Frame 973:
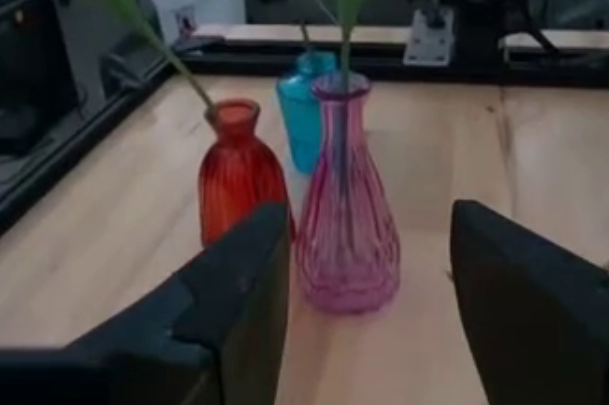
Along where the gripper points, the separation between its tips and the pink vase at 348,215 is 8.7 in.
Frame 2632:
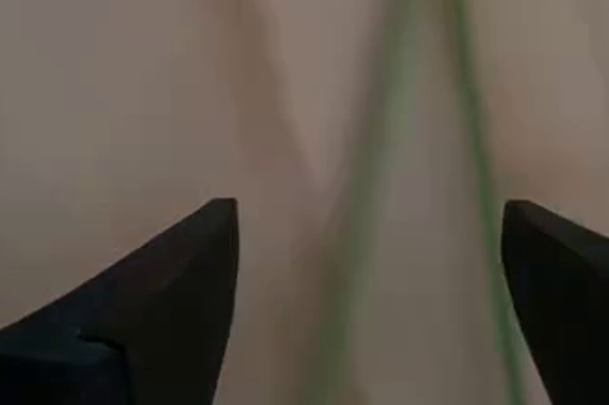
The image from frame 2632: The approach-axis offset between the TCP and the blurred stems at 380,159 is 1.7 in.
